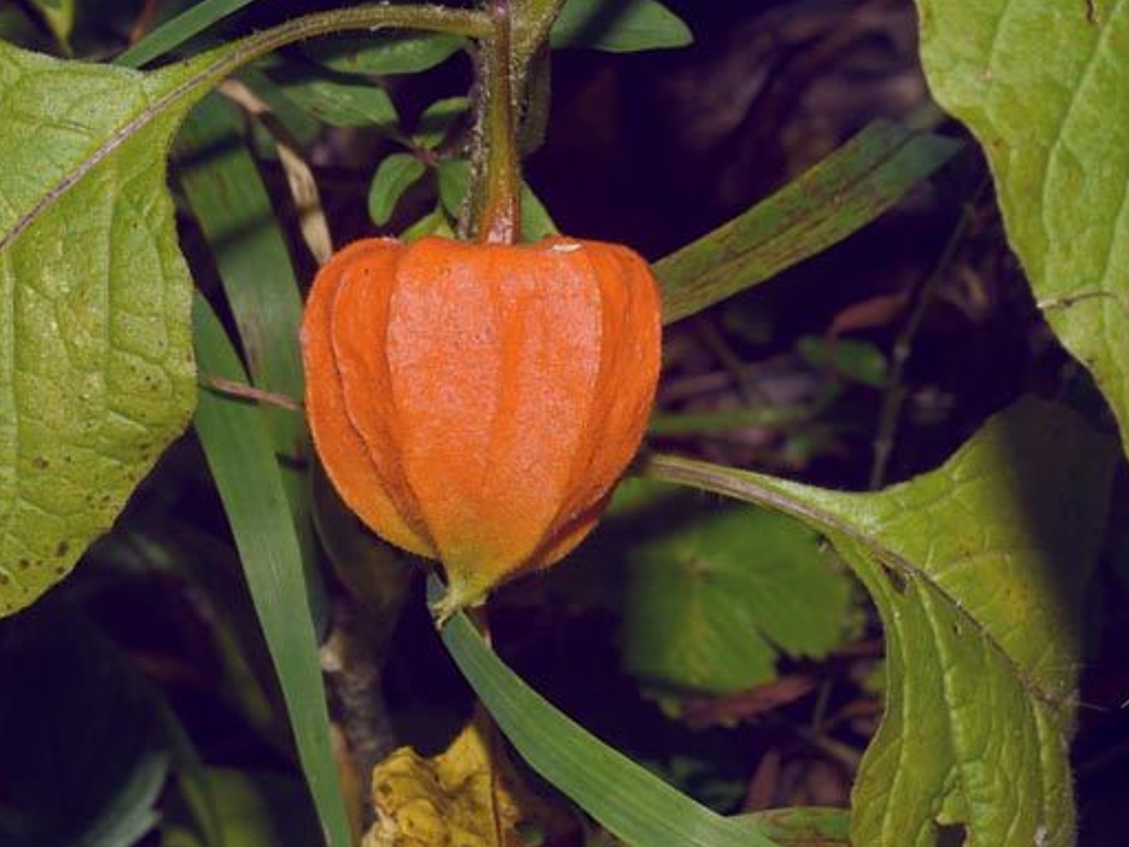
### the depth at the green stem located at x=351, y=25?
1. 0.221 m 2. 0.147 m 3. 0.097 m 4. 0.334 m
4. 0.334 m

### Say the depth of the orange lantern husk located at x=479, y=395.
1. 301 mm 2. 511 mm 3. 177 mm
1. 301 mm

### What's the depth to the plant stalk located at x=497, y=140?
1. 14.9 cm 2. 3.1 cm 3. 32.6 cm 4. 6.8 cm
3. 32.6 cm

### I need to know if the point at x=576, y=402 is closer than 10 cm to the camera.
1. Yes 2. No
2. No

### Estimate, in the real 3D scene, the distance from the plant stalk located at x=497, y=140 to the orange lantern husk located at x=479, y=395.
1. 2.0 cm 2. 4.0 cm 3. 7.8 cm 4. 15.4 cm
2. 4.0 cm

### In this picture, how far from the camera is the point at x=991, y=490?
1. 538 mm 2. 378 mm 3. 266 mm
2. 378 mm

